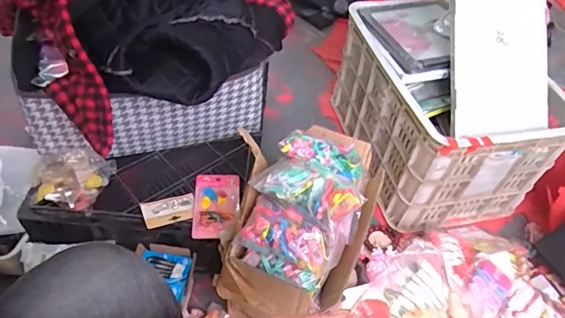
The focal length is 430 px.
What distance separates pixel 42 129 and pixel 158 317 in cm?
47.6

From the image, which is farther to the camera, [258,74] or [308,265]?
[258,74]

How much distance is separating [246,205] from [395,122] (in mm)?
434

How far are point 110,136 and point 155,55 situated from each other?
0.442 feet

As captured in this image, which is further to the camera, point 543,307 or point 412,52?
point 412,52

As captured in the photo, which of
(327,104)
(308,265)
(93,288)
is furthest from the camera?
(327,104)

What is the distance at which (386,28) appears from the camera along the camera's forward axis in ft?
3.34

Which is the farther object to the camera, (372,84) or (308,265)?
(372,84)

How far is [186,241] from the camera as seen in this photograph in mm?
773

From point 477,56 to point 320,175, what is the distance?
0.47 metres

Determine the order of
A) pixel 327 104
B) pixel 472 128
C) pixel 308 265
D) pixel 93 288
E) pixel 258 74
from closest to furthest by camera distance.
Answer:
pixel 93 288
pixel 308 265
pixel 258 74
pixel 472 128
pixel 327 104

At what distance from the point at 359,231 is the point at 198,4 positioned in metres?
0.46

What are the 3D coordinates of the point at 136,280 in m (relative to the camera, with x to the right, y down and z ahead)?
(-0.127, 0.106, 0.377)

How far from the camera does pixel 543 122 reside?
0.88 metres

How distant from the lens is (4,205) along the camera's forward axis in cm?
80.7

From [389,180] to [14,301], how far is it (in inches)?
30.92

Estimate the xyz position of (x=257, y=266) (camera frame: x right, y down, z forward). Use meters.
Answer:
(-0.037, 0.160, 0.640)

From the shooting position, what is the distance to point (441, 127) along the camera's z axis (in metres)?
0.95

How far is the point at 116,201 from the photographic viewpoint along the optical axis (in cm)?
76.6

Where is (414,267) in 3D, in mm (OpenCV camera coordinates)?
(113, 93, 370)

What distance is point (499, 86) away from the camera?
0.88m

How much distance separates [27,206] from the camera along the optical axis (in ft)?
2.34

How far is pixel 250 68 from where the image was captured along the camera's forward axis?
0.74 m
